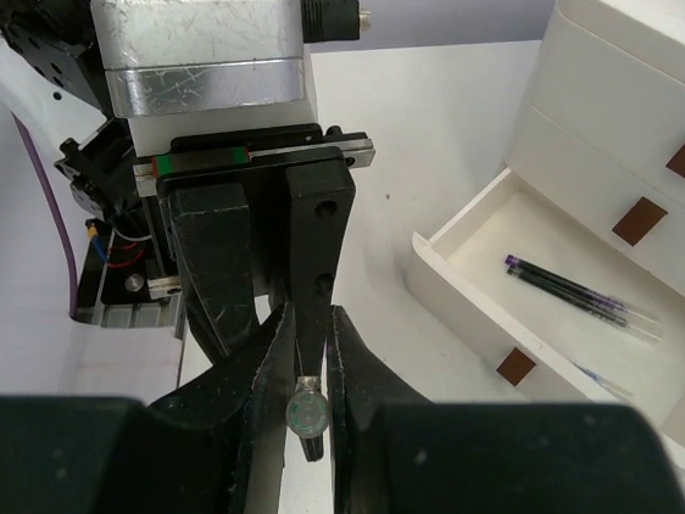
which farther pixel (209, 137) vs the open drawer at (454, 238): the open drawer at (454, 238)
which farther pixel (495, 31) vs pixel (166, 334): pixel (495, 31)
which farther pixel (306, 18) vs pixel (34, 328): pixel (34, 328)
